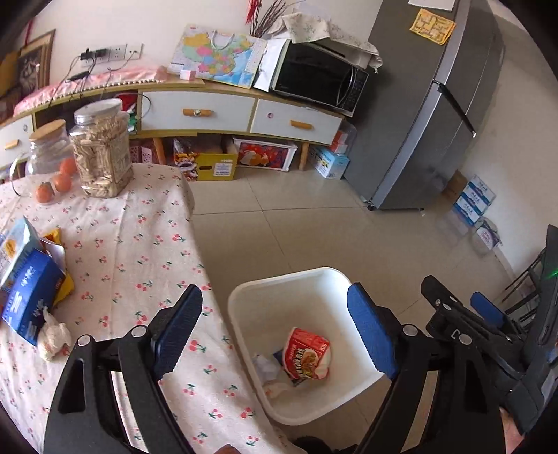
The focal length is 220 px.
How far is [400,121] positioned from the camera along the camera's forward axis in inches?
33.31

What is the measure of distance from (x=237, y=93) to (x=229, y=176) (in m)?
0.38

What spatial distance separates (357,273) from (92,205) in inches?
32.89

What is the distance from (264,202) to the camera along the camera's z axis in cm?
92.0

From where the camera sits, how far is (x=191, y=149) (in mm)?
880

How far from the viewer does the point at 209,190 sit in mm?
874

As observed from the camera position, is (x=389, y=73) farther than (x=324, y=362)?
Yes

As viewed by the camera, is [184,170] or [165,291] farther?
[184,170]

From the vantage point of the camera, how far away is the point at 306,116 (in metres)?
0.93

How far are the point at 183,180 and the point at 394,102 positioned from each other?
3.556ft

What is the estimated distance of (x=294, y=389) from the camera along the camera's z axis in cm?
42.0

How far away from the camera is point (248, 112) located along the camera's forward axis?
2.709 feet

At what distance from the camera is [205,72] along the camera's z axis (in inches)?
29.67

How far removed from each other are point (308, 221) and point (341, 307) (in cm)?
57.1

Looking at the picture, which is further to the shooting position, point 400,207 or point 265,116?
point 400,207

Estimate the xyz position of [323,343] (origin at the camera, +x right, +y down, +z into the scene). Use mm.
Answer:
(100, 229, 389)

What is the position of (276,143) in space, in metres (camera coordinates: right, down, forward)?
(0.010, -0.453, 1.041)

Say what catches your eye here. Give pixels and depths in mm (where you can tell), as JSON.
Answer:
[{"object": "crumpled tissue", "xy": [52, 337]}, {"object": "blue carton", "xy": [31, 297]}, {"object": "cherry-print cloth", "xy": [140, 244], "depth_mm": 247}]
